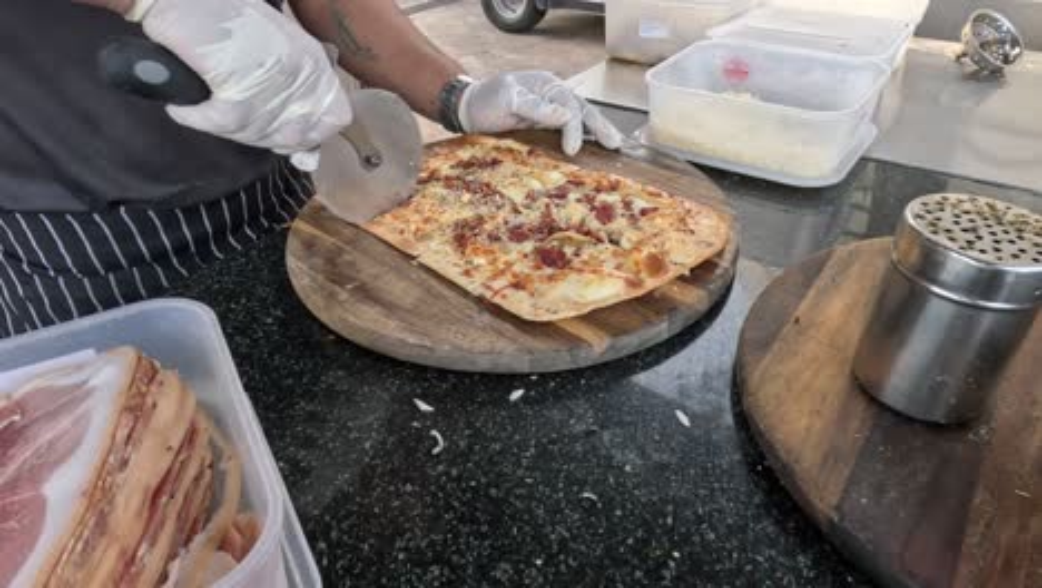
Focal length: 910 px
**Question:** Has the pizza cutter at 343,157 got more than 30 cm of space between it and the camera?
A: No
B: Yes
**Answer:** B

**Question:** i need the depth for the container lid at 775,174
A: 30 cm
B: 50 cm
C: 18 cm
D: 84 cm
**Answer:** D

**Question:** I'd like the distance from the camera to the pizza at 544,230.
A: 8 cm
B: 35 cm
C: 17 cm
D: 75 cm
**Answer:** D

**Question:** Could you estimate how far the clear plastic tub at 762,105 is from the camera?
A: 80 cm
B: 158 cm
C: 311 cm
**Answer:** A

**Question:** Depth estimate for the white latex glove at 533,110, please.
A: 239 cm
B: 403 cm
C: 142 cm
D: 84 cm
**Answer:** D

**Question:** Farther one, pixel 248,341 or pixel 559,228?
A: pixel 559,228
B: pixel 248,341
**Answer:** A

**Question:** Estimate how far from the lens pixel 292,99 is.
A: 114 cm
B: 66 cm
**Answer:** B

**Question:** is pixel 858,404 further away than 100 cm from cam
A: Yes
B: No
**Answer:** B

